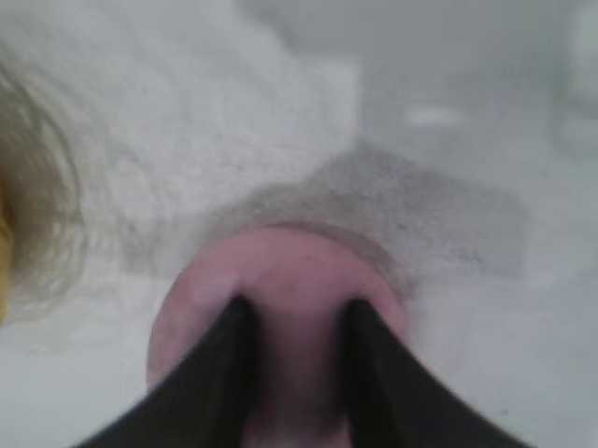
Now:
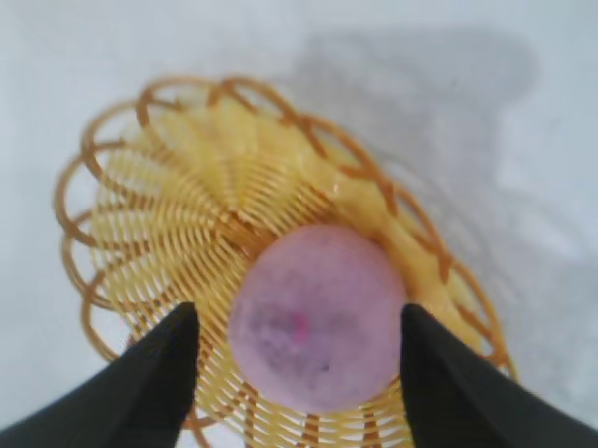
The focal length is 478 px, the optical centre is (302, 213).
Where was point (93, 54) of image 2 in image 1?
out of view
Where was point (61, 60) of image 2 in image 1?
out of view
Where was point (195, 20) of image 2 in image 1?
out of view
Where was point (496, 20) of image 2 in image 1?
out of view
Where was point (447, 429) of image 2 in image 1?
on the gripper
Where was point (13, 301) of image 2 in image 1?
out of view
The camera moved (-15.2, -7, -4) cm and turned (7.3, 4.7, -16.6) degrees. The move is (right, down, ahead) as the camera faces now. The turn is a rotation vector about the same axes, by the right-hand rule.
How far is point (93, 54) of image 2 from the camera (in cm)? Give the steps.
Match in image 1: out of view, so can't triangulate
Estimated depth ≈ 21.5 cm
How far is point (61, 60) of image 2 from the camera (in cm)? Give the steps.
Match in image 1: out of view, so can't triangulate
Estimated depth ≈ 22.0 cm
